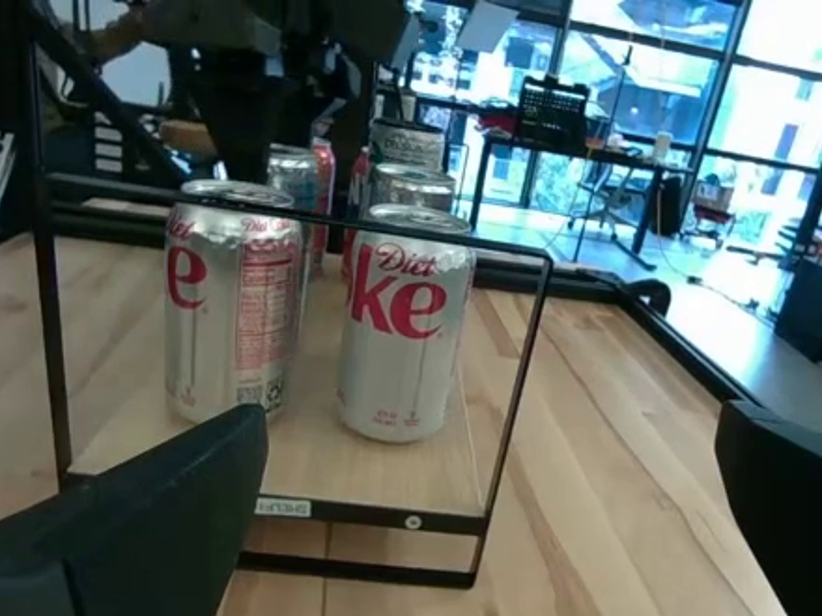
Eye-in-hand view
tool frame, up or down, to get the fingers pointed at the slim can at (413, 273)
down
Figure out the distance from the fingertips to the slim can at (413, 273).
0.199 metres
